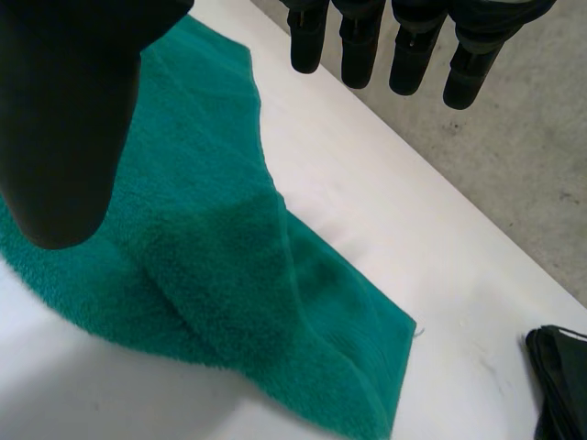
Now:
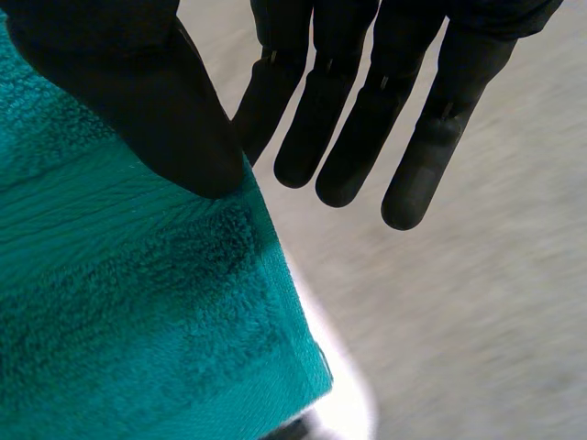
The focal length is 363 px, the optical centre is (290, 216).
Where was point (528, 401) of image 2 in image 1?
out of view
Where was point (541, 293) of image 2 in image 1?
out of view
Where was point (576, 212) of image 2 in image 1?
out of view
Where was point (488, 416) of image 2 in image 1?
out of view
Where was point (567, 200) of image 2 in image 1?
out of view
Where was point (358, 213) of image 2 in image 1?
[572, 139]
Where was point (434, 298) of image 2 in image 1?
out of view
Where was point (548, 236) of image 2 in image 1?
out of view
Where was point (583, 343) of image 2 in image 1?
out of view
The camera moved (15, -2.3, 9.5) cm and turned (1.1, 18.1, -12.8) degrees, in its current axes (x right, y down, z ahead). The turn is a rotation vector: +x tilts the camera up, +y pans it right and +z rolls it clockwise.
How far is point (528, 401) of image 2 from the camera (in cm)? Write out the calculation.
In image 1: out of view, so can't triangulate
Depth by eye ≈ 52.8 cm
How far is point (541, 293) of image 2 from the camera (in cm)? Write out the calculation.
In image 1: out of view, so can't triangulate
Depth by eye ≈ 49.8 cm
